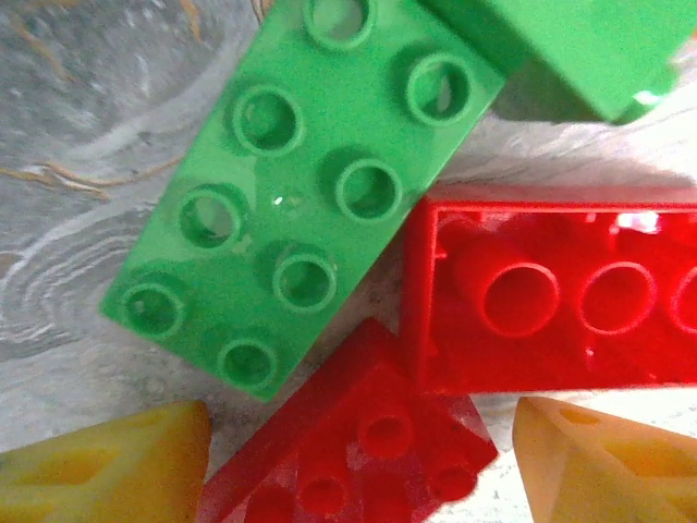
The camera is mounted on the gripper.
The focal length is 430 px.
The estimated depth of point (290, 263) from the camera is 6.1 centimeters.
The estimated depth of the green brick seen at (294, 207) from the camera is 6.1 centimeters.
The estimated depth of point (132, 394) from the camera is 9.2 centimeters.
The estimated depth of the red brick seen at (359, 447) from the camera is 7.7 centimeters.
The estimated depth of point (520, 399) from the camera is 9.2 centimeters.
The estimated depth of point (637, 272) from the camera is 6.7 centimeters.
